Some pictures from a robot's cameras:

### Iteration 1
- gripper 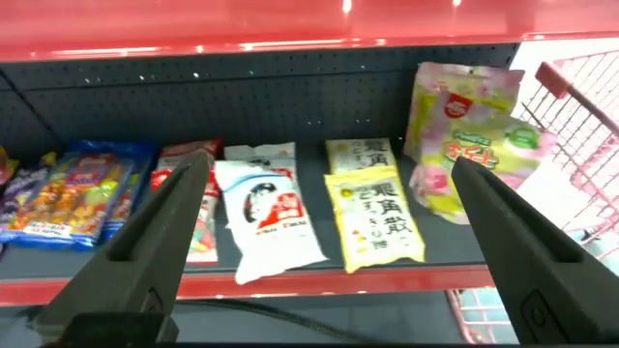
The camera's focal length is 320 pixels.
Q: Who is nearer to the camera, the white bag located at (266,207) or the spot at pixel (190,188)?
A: The spot at pixel (190,188) is closer.
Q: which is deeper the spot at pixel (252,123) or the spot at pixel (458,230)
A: Looks like the spot at pixel (252,123).

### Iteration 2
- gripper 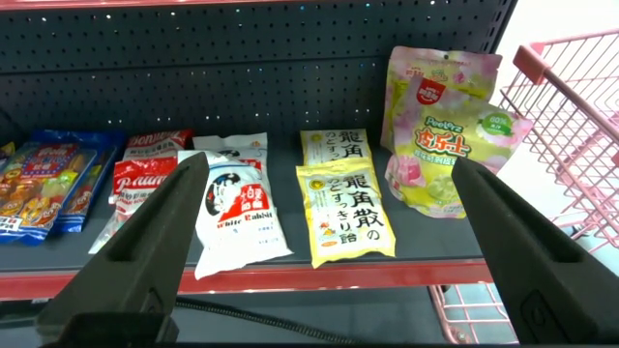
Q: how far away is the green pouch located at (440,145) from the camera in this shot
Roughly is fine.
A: 39 centimetres or so.

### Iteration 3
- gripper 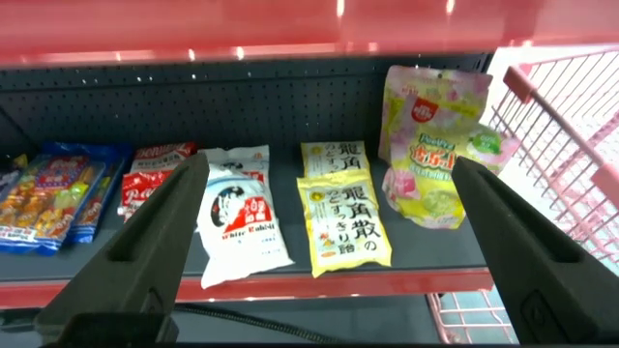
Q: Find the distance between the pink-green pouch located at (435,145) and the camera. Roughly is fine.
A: Looks like 40 centimetres.
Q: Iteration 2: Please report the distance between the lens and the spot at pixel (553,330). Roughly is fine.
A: Around 8 centimetres.
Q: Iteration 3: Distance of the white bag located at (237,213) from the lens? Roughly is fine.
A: The white bag located at (237,213) sits about 43 centimetres away.
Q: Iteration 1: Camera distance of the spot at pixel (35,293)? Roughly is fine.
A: Roughly 42 centimetres.
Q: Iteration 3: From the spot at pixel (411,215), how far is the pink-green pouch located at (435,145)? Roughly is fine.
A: It comes to 12 centimetres.
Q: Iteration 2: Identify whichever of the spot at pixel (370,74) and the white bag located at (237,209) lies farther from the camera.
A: The spot at pixel (370,74).
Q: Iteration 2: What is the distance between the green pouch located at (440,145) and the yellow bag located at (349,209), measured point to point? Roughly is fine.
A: My estimate is 14 centimetres.
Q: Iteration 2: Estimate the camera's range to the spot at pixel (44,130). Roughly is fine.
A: Looks like 52 centimetres.
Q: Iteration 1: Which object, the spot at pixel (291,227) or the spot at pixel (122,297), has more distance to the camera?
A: That would be the spot at pixel (291,227).
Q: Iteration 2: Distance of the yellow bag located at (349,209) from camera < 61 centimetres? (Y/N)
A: Y
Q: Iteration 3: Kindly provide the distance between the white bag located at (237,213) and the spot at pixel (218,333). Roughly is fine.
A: I'd say 36 centimetres.
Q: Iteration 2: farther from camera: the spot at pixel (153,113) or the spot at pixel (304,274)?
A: The spot at pixel (153,113) is the more distant one.
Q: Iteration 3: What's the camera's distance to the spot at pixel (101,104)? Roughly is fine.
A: Close to 50 centimetres.
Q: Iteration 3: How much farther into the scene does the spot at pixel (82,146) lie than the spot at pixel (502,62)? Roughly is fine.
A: Close to 8 centimetres.
